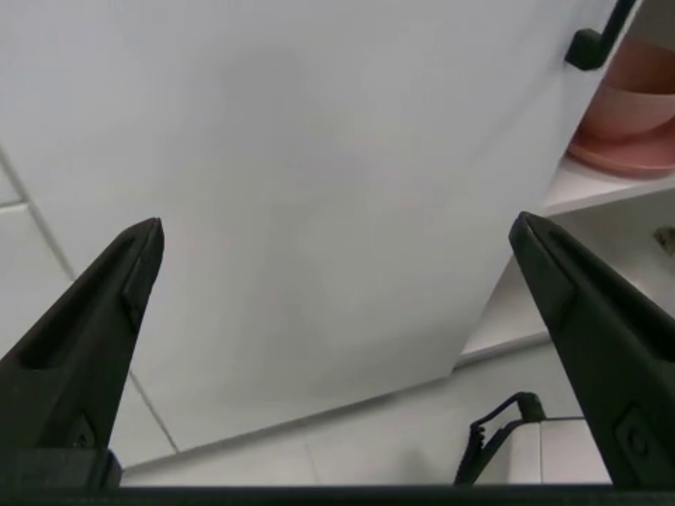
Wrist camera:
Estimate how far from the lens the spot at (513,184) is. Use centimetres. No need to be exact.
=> 36
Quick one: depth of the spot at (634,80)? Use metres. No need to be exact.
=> 0.55
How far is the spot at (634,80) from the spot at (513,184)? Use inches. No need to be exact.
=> 13
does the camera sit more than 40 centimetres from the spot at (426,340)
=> yes
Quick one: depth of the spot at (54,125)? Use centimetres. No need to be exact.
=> 21
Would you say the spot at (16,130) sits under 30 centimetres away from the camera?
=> yes
